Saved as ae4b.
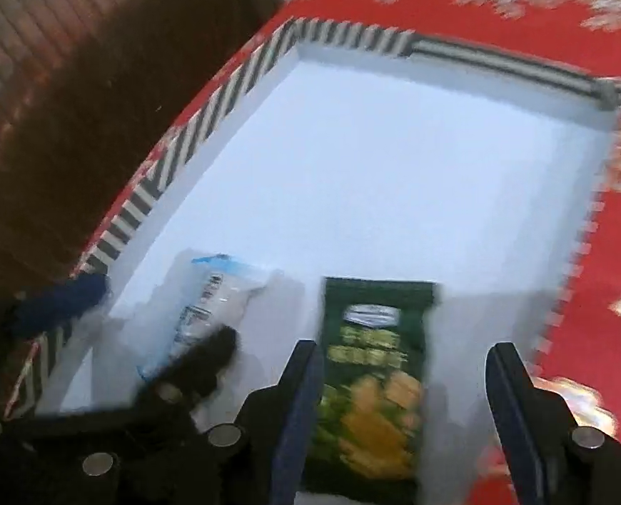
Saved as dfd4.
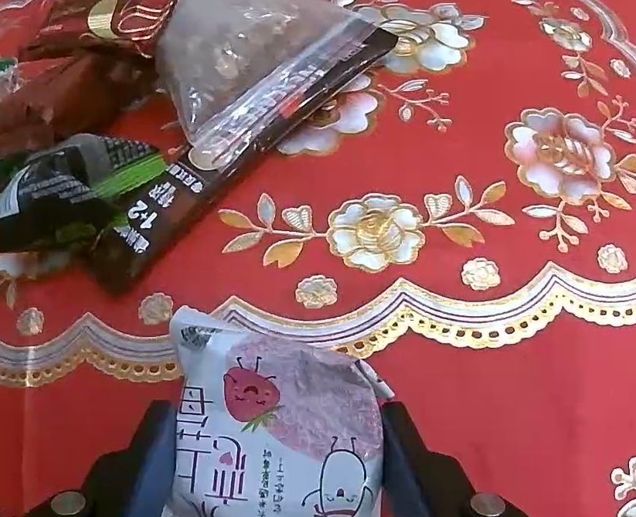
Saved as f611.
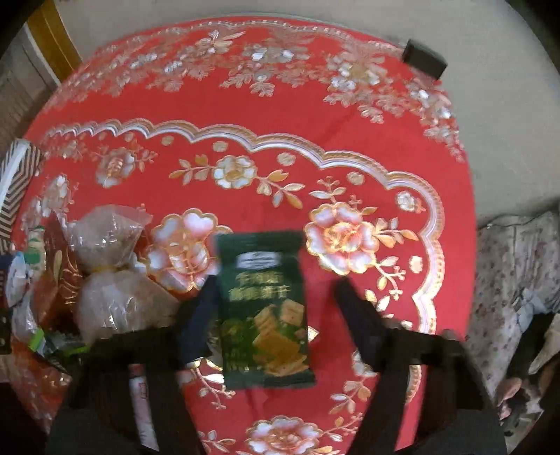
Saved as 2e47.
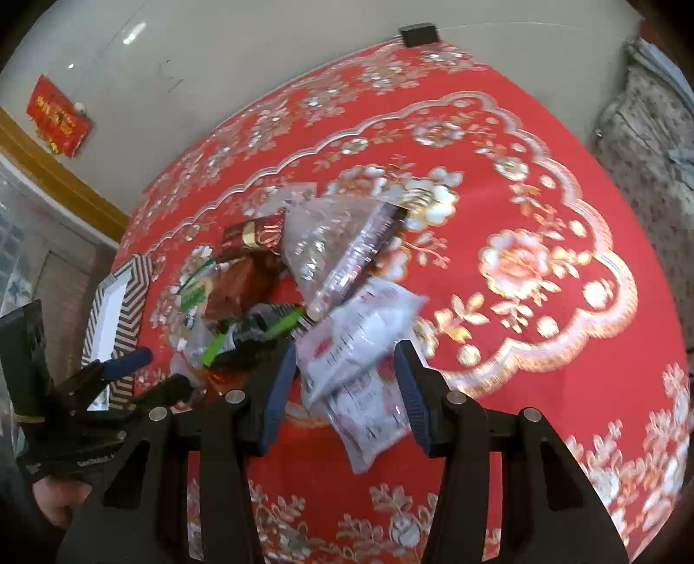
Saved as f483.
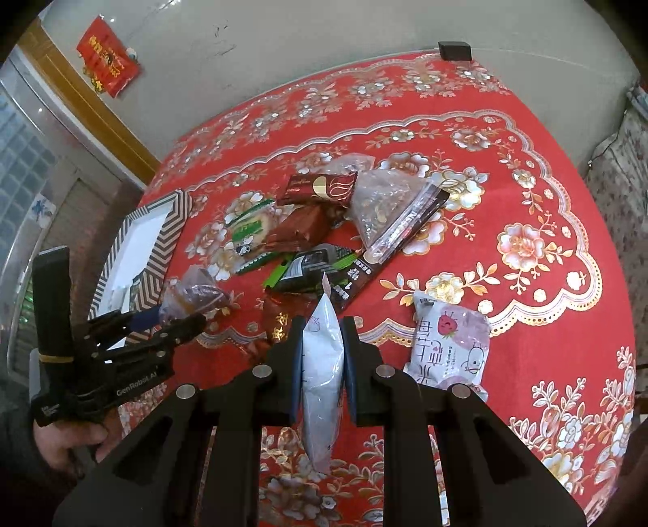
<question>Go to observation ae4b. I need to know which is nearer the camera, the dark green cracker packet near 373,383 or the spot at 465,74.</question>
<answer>The dark green cracker packet near 373,383 is nearer.</answer>
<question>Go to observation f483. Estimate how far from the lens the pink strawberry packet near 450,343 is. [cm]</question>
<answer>The pink strawberry packet near 450,343 sits about 13.9 centimetres away.</answer>
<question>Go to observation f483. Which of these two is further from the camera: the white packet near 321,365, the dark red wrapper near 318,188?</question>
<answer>My answer is the dark red wrapper.</answer>
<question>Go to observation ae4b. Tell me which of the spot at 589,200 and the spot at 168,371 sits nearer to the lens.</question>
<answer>The spot at 168,371.</answer>
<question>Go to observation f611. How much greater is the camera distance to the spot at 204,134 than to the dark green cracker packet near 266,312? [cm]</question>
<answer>Close to 5.3 centimetres.</answer>
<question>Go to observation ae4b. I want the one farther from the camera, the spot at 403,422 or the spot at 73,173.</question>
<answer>Looks like the spot at 73,173.</answer>
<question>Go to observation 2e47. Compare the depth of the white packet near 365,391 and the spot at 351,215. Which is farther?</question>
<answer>The spot at 351,215, it's more distant.</answer>
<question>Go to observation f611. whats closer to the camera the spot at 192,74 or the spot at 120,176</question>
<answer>The spot at 120,176, it seems.</answer>
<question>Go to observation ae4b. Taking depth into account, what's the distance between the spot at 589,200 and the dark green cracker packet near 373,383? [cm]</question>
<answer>13.4 centimetres</answer>
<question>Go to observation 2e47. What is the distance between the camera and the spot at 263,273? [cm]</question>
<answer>That's 19.7 centimetres.</answer>
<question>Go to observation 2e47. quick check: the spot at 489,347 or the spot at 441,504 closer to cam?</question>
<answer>The spot at 441,504, I think.</answer>
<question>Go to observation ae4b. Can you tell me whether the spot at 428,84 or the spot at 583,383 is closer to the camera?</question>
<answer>The spot at 583,383 is the nearer one.</answer>
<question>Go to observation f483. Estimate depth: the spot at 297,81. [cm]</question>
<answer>Somewhere near 47.8 centimetres.</answer>
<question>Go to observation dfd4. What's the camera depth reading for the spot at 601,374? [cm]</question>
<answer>Maybe 12.7 centimetres.</answer>
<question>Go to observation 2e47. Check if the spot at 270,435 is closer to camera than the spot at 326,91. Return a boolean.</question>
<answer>True</answer>
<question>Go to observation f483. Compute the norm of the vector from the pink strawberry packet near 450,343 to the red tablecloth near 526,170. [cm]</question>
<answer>I get 20.4 centimetres.</answer>
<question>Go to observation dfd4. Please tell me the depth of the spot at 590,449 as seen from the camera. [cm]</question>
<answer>Somewhere near 11.7 centimetres.</answer>
